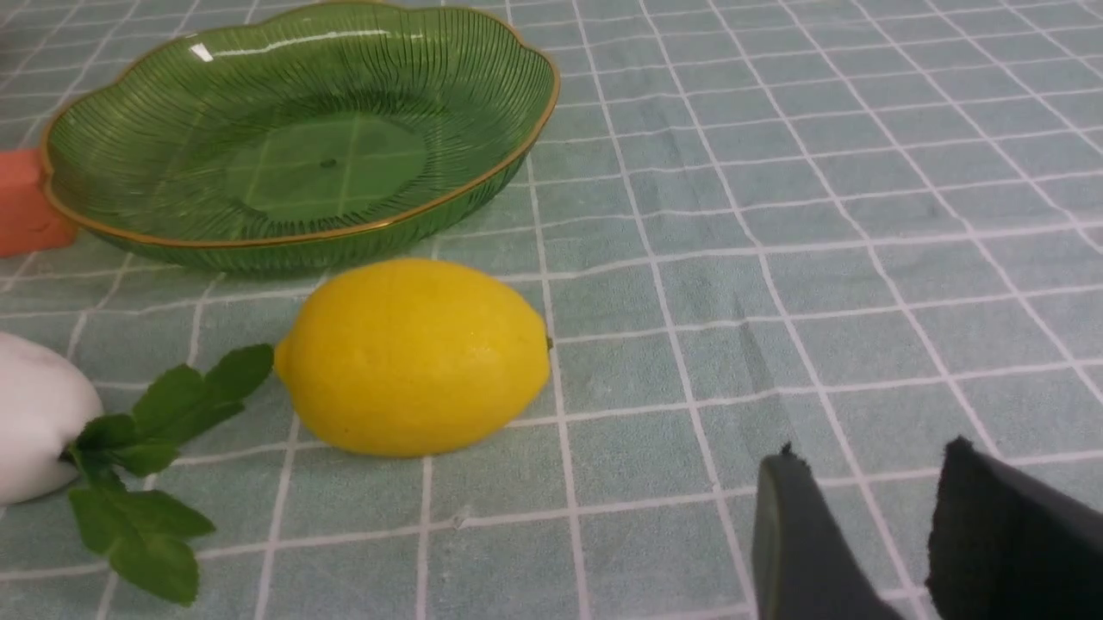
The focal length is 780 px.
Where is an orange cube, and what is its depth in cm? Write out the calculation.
Location: (23, 214)
Edge pixels: (37, 149), (37, 251)
Apparent span = 251 - 149 = 102 px
True span ≈ 4.8 cm
Depth = focal length × true span / apparent span = 780 × 4.8 / 102 = 36.7 cm
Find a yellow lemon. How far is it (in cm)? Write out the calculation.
Location: (414, 356)
Edge pixels: (275, 357), (549, 357)
Apparent span = 549 - 275 = 274 px
True span ≈ 8.8 cm
Depth = focal length × true span / apparent span = 780 × 8.8 / 274 = 25.1 cm
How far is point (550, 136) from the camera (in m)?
0.433
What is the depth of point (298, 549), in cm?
24.5
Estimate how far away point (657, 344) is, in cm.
30.6
